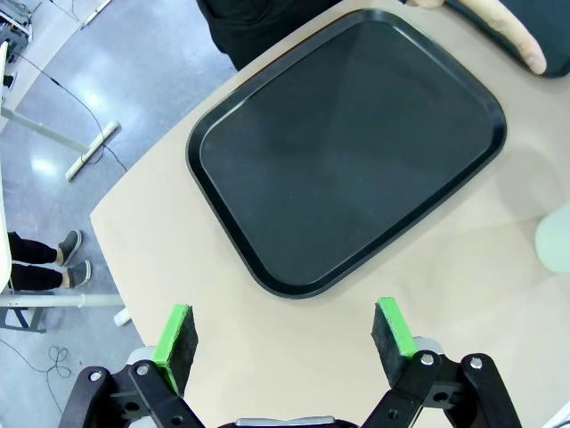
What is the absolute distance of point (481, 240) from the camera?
0.30 metres

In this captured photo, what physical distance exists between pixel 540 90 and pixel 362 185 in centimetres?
28.1

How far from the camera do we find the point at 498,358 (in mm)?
268

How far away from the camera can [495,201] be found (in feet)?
0.98

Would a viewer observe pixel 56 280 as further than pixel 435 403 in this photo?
Yes

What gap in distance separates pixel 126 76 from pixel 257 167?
6.228 feet

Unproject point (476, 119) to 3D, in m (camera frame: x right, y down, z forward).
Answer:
(0.220, -0.115, 0.315)

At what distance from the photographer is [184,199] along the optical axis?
0.40 m

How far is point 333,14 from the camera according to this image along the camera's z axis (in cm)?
39.6

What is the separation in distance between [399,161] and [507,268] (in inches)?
6.60

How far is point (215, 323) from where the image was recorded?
359mm

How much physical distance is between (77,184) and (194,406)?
1.83m

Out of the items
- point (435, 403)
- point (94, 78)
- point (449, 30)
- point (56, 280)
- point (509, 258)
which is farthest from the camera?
point (94, 78)

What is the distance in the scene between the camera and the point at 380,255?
0.33m

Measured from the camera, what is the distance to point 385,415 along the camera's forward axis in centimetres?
7.0

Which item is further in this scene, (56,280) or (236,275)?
(56,280)

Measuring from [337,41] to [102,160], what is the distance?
5.600ft

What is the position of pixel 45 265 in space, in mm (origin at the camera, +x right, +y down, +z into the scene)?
(-1425, 271, 1532)

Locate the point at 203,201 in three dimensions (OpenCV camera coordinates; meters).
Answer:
(-0.102, -0.023, 0.392)

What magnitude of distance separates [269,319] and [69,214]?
1.86 m

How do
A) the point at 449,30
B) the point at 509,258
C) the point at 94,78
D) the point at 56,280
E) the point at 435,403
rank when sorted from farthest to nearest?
the point at 94,78 > the point at 56,280 > the point at 449,30 > the point at 509,258 > the point at 435,403

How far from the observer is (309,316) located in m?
0.33

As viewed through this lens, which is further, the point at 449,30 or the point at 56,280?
the point at 56,280
